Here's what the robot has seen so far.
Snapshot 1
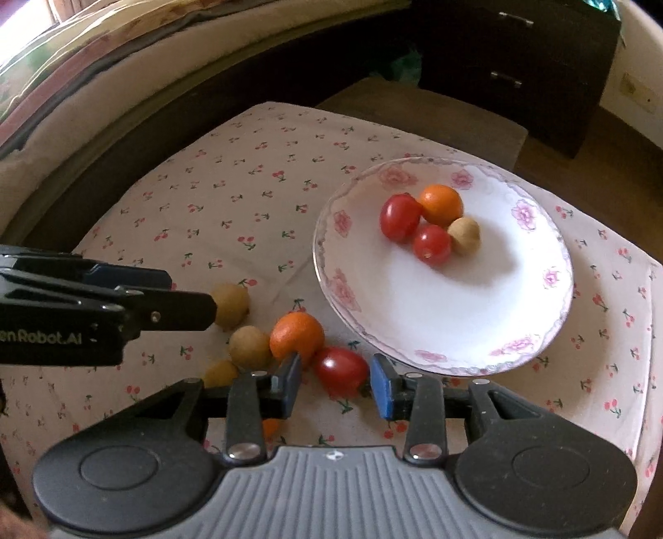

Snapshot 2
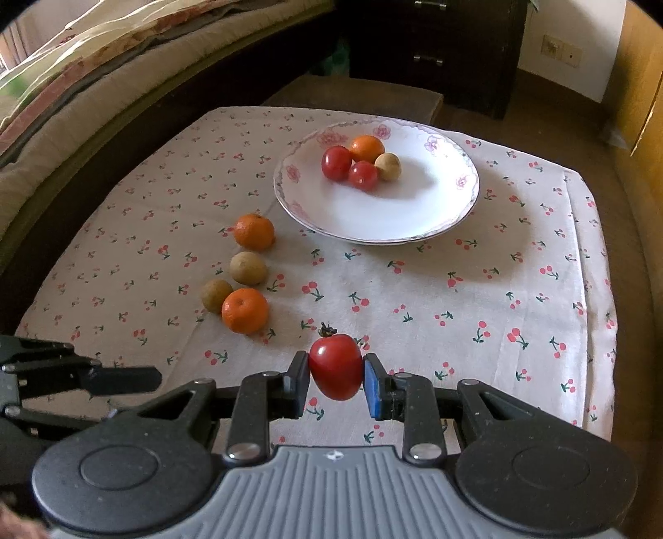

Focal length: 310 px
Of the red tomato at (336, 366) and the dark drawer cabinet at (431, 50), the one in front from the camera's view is the red tomato.
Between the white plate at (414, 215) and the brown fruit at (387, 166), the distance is 55 mm.
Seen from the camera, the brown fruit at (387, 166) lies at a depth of 272 mm.
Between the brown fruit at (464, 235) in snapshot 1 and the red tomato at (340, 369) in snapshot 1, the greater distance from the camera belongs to the brown fruit.
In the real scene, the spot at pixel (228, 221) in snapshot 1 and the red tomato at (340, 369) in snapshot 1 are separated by 179 mm, point to point.
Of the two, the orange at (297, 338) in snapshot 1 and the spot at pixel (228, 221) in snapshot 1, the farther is the spot at pixel (228, 221) in snapshot 1.
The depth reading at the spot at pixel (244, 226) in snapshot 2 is 245 mm.
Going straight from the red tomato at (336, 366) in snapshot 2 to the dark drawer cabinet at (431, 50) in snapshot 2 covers 1012 mm.
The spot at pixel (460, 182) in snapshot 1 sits 243 mm from the camera.
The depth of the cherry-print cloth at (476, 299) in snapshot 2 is 222 mm.
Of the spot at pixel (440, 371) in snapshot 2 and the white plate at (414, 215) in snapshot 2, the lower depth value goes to the spot at pixel (440, 371) in snapshot 2.
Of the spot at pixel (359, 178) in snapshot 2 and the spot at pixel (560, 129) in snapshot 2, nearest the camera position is the spot at pixel (359, 178) in snapshot 2.
